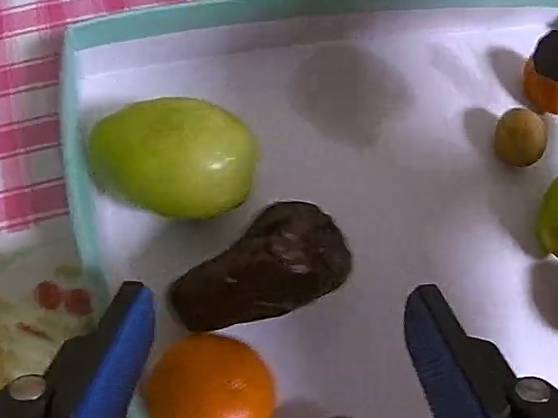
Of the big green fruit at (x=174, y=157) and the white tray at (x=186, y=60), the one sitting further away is the white tray.
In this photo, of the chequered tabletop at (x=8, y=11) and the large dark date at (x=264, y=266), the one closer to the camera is the large dark date.
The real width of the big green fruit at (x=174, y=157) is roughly 38 mm.
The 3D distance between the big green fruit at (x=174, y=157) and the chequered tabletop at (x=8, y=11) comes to 113 mm.
